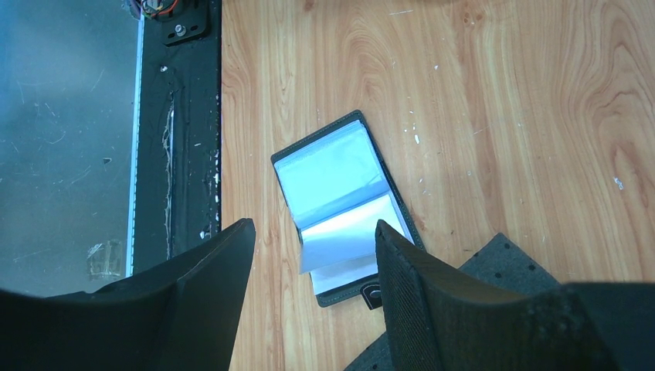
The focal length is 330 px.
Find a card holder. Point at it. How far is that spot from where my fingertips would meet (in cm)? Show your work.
Where the fingertips would meet: pixel (311, 227), depth: about 14.9 cm
Card holder: pixel (340, 189), depth: about 30.7 cm
Ahead = object depth - fingertip depth = 30.7 - 14.9 = 15.8 cm
Right of the fingertips: about 2.0 cm
Down from the fingertips: about -1.4 cm
Straight-line distance = sqrt(ahead^2 + right^2 + down^2) = sqrt(15.8^2 + 2.0^2 + (-1.4)^2) = 16.0 cm
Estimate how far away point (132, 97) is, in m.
0.433
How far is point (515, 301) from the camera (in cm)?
4.1
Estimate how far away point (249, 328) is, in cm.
32.7
